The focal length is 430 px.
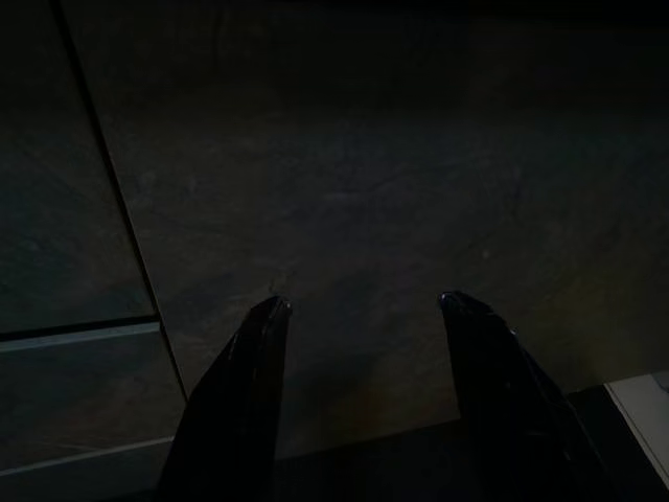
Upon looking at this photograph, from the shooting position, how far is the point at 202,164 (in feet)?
0.512

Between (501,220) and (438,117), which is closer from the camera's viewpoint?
(438,117)

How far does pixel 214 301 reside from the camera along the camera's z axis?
0.681 ft

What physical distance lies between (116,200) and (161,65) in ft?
0.184

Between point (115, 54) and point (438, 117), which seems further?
point (438, 117)

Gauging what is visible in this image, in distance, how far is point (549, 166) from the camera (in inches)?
7.64

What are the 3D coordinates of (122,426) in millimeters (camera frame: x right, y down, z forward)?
(-138, 112, 272)

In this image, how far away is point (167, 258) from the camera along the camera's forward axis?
0.182 metres

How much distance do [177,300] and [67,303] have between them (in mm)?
46

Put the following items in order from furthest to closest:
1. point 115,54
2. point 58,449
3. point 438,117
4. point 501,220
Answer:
1. point 58,449
2. point 501,220
3. point 438,117
4. point 115,54

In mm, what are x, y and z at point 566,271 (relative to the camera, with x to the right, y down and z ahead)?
(144, 13, 270)

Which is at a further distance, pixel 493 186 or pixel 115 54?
pixel 493 186

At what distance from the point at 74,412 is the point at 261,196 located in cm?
18.3

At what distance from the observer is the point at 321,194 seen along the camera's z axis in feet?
0.573

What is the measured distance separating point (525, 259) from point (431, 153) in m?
0.113

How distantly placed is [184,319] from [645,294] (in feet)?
1.082

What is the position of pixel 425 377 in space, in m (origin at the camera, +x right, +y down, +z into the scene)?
(0.069, 0.099, 0.336)

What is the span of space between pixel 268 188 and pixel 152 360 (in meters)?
0.125

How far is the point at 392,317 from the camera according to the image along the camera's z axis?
0.845ft

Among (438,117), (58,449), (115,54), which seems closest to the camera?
(115,54)

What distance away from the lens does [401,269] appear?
225mm

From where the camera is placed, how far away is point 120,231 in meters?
0.169

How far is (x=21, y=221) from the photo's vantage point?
15.6cm
